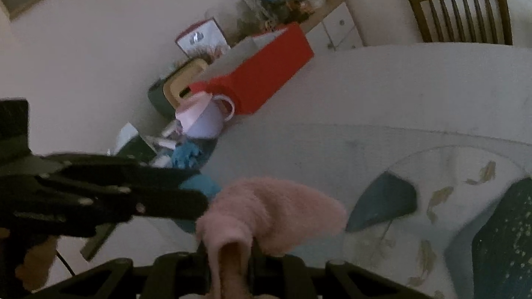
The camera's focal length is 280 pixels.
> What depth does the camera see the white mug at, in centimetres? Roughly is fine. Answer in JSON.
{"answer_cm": 56}
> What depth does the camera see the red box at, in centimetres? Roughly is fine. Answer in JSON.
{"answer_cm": 58}
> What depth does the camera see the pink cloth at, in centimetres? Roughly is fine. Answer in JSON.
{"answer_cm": 14}
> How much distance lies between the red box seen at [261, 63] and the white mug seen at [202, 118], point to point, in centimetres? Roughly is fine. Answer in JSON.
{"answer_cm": 19}
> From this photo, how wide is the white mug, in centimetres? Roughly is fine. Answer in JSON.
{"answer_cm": 12}
